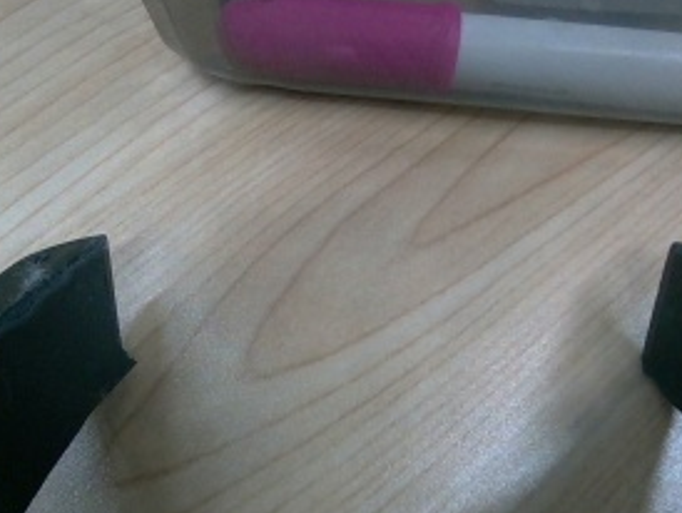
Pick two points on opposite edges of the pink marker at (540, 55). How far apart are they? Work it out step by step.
Actual size ≈ 1.5 cm
Opposite edges: (537, 101), (544, 21)
Size in pixels = √((544 − 537)² + (101 − 21)²) = 80 px
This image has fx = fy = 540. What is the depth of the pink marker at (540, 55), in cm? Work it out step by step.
Distance = focal length × actual size / size in pixels = 540 × 1.5 / 80 = 10.1 cm
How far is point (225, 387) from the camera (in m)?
0.097
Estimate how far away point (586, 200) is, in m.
0.113
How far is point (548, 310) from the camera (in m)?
0.103
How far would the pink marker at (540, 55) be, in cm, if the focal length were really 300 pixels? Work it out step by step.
Distance = focal length × actual size / size in pixels = 300 × 1.5 / 80 = 5.6 cm
